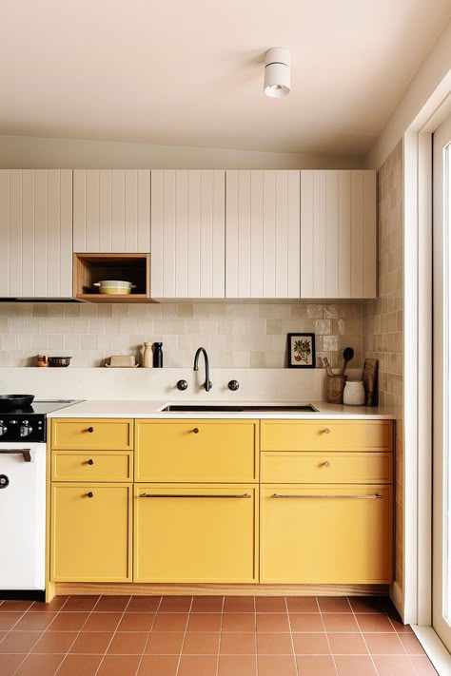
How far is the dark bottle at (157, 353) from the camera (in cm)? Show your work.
Edges: (158, 342), (157, 368)
Physical size ≈ 16.7 cm
Apparent size = √((158 − 157)² + (368 − 342)²) = 26 px
Focal length ≈ 500 px
Depth = focal length × physical size ÷ apparent size = 500 × 16.7 ÷ 26 = 321.2 cm
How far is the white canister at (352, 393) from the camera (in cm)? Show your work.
Edges: (354, 381), (354, 406)
Physical size ≈ 14.5 cm
Apparent size = 406 − 381 = 25 px
Depth = focal length × physical size ÷ apparent size = 500 × 14.5 ÷ 25 = 290.0 cm
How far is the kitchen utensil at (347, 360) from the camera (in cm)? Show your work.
Edges: (347, 347), (344, 374)
Physical size ≈ 17.5 cm
Apparent size = √((347 − 344)² + (374 − 347)²) = 27 px
Depth = focal length × physical size ÷ apparent size = 500 × 17.5 ÷ 27 = 324.1 cm
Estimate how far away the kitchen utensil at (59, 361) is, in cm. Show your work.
Edges: (48, 361), (70, 361)
Physical size ≈ 14.4 cm
Apparent size = 70 − 48 = 22 px
Depth = focal length × physical size ÷ apparent size = 500 × 14.4 ÷ 22 = 327.3 cm
